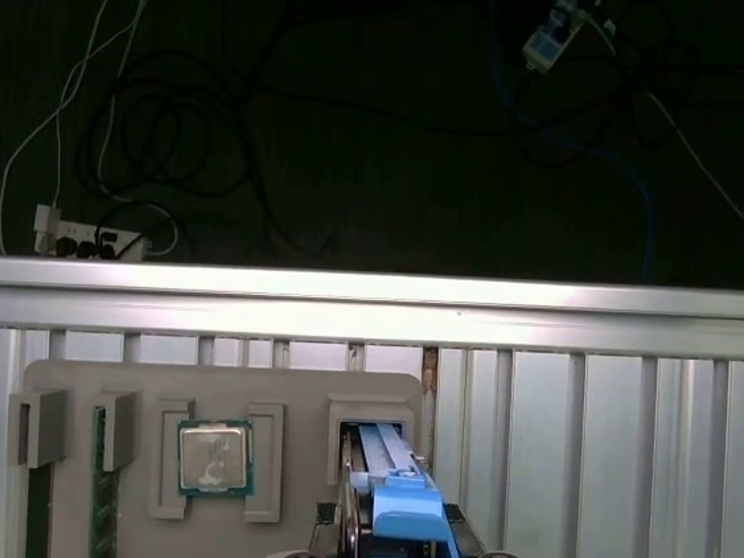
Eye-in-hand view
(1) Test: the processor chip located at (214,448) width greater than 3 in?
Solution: no
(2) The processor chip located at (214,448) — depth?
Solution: The depth is 25.7 cm.
